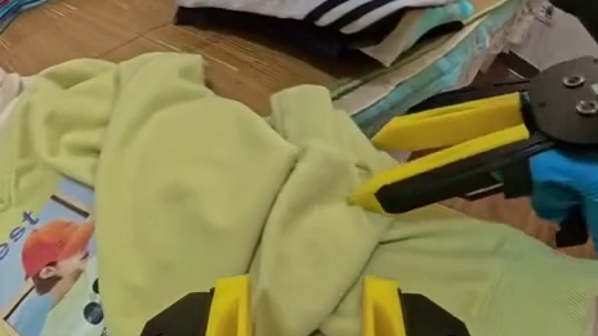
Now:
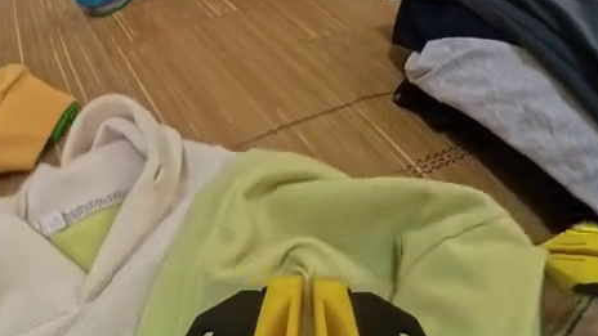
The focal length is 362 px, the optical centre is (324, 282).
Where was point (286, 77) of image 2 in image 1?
[101, 35]
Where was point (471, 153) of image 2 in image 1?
[230, 35]
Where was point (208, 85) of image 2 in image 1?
[52, 55]
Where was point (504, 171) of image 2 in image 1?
[259, 37]
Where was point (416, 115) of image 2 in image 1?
[190, 26]
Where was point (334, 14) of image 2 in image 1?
out of view
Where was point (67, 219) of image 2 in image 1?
out of view
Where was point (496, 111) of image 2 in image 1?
out of view
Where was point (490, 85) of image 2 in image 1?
out of view
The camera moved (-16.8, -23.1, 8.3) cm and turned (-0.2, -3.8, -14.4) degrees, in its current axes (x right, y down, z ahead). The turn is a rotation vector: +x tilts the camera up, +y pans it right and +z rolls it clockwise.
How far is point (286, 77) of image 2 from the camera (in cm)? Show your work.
In image 1: (101, 35)
Lens distortion: too large to triangulate
Estimated depth ≈ 34.8 cm
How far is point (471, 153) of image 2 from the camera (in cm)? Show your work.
In image 1: (230, 35)
Lens distortion: too large to triangulate
Estimated depth ≈ 35.2 cm
